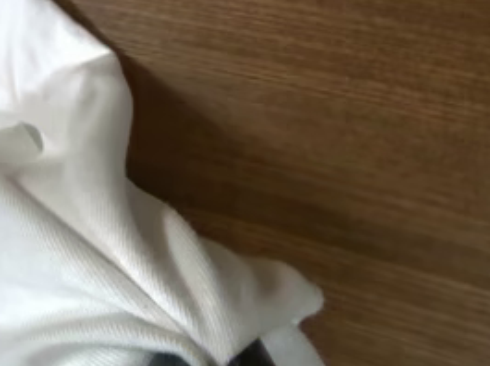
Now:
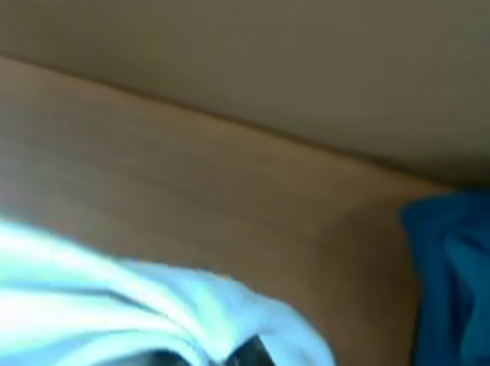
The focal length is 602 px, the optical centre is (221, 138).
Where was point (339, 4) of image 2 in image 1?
out of view
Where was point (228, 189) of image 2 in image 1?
out of view
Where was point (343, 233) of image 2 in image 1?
out of view
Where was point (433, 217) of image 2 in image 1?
out of view
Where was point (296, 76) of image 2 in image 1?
out of view
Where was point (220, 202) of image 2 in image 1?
out of view
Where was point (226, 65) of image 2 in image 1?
out of view
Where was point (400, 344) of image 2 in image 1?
out of view
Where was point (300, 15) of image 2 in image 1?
out of view
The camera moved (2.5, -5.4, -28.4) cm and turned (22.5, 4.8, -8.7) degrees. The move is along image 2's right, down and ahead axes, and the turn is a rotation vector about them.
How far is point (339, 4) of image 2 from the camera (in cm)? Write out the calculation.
In image 1: out of view, so can't triangulate
Estimated depth ~ 42.3 cm
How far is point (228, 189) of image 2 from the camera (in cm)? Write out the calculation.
In image 1: out of view, so can't triangulate
Estimated depth ~ 57.0 cm
